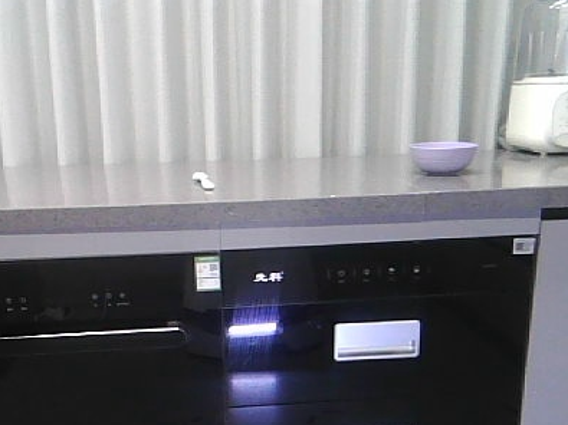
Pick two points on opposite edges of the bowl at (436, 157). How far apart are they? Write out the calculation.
True size: about 11.1 cm
Edges: (413, 157), (472, 157)
Size in the image = 472 - 413 = 59 px
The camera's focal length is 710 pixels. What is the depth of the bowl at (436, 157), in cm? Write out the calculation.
Distance from the camera = focal length * true size / size in the image = 710 * 11.1 / 59 = 133.6 cm
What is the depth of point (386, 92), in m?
1.829
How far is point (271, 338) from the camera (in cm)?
130.5
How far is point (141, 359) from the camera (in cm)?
129.7
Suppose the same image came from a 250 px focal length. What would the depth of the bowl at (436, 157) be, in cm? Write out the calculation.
Distance from the camera = focal length * true size / size in the image = 250 * 11.1 / 59 = 47.0 cm
